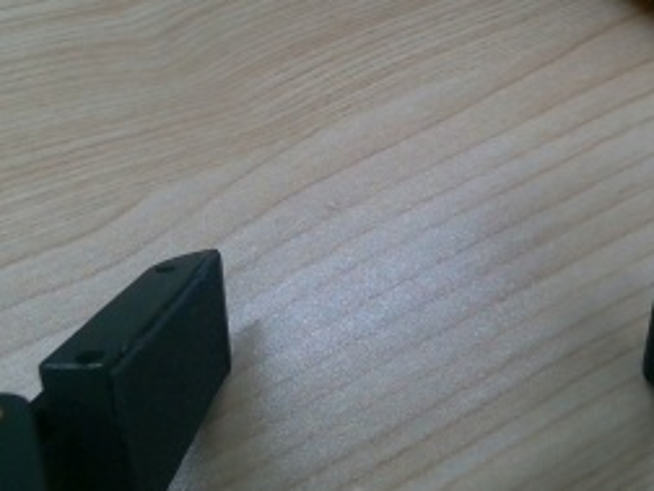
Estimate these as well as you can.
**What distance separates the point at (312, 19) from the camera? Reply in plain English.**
Approximately 14.9 cm.

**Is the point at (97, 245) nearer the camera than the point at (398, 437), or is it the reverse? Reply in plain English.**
It's the point at (398, 437).

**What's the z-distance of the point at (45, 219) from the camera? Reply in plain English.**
About 12.5 cm from the camera.

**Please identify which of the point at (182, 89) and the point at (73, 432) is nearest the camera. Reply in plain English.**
Going with the point at (73, 432).

